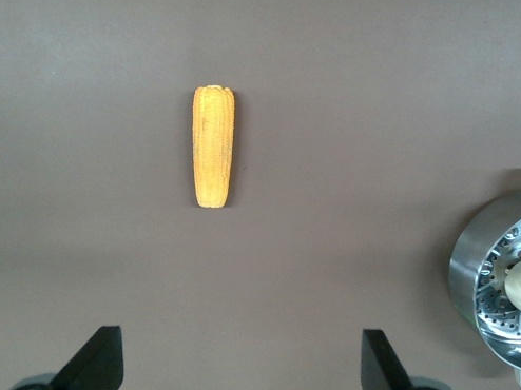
Report the distance the corn seen at (214, 101) lies ahead of the fingertips along the gripper's heading.
Answer: ~347 mm.
How far is the corn seen at (214, 101) displaced sideways from the gripper fingers?
Answer: 56 mm to the left.
In the gripper's frame of reference, is the corn seen at (214, 101) up or down from the jaws' axis, and how much?
Answer: 128 mm up.
